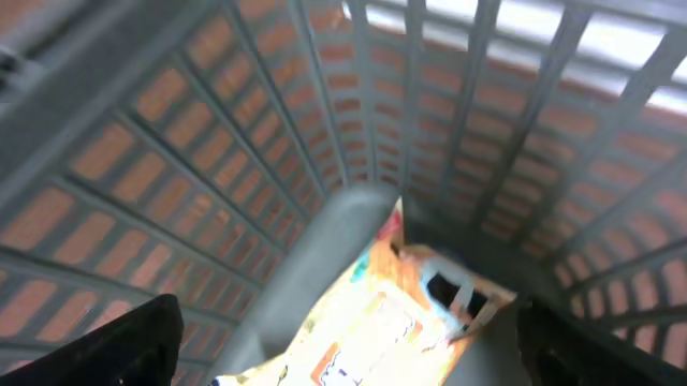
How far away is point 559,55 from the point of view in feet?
0.508

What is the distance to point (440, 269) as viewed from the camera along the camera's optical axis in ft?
0.993

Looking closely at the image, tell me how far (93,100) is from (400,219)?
241mm

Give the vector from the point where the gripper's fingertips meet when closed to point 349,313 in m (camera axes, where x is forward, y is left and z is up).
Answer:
(0.201, -0.004, -0.068)

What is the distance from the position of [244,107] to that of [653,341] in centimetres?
26.5

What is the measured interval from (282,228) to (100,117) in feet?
0.553

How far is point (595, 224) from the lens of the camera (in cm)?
21.0

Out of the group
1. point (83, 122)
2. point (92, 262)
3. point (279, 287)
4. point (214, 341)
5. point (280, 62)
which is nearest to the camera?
point (83, 122)

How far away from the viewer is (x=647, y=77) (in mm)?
142

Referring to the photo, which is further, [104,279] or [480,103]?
[480,103]

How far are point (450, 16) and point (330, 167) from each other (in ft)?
0.552

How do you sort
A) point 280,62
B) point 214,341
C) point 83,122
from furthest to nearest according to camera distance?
point 214,341, point 280,62, point 83,122

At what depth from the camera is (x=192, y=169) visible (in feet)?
0.631

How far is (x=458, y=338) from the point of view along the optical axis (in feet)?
0.915

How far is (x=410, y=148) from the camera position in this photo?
26.8 centimetres

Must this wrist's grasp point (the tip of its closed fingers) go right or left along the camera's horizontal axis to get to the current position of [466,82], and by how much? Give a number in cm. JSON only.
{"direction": "right", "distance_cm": 6.8}

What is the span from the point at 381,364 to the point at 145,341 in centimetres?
23.1

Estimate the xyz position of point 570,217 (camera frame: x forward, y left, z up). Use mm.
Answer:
(221, -143, -15)

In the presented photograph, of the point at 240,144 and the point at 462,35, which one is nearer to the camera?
the point at 462,35

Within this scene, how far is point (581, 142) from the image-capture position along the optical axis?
180 mm

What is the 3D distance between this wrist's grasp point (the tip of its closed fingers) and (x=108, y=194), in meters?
0.130

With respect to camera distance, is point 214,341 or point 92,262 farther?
point 214,341

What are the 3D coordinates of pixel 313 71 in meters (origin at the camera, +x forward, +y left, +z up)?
(0.235, 0.022, 0.083)

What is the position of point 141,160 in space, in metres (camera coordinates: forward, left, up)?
(0.165, 0.098, 0.016)

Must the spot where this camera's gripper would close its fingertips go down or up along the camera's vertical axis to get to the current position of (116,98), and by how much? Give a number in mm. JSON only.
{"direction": "up", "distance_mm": 74}

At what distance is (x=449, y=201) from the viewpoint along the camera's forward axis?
293 millimetres

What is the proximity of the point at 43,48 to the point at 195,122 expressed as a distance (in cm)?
6.8
